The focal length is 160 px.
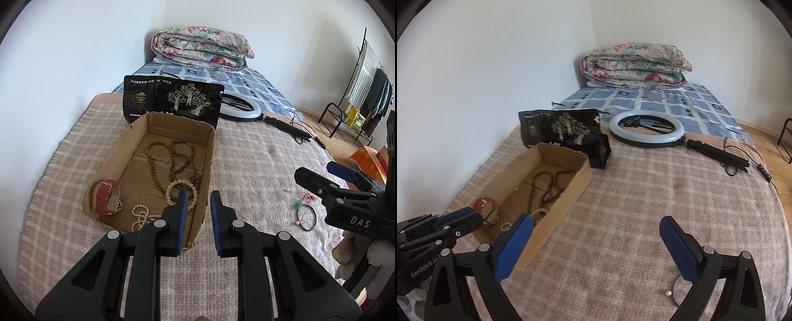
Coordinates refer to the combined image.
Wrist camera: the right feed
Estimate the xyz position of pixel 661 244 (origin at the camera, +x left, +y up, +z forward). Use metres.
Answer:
(-0.113, -0.140, 0.222)

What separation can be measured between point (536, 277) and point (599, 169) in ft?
0.909

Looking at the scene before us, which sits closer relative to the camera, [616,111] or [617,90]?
[616,111]

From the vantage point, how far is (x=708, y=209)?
0.824 feet

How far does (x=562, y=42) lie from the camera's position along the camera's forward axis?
31.76 inches

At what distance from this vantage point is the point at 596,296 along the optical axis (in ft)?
0.563

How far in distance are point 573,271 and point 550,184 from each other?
19.6 centimetres

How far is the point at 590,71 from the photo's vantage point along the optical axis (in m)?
0.975

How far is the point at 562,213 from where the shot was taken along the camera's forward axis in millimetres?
274

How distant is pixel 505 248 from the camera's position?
0.064 meters

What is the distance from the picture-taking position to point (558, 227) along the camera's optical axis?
27.4 cm

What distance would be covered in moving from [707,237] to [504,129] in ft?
2.435

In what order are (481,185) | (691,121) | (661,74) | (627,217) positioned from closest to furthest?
1. (627,217)
2. (481,185)
3. (691,121)
4. (661,74)

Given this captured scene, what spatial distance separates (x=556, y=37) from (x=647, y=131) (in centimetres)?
81.6

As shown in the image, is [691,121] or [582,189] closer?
[582,189]

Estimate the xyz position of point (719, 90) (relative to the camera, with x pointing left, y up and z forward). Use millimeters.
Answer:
(-1253, 725, 1107)

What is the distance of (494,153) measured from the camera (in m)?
0.488

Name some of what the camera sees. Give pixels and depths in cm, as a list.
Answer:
- folded floral quilt (634,67): 89.3 cm
- black stand (717,153): 34.6 cm
- black printed bag (562,130): 36.0 cm
- open cardboard box (568,197): 27.4 cm
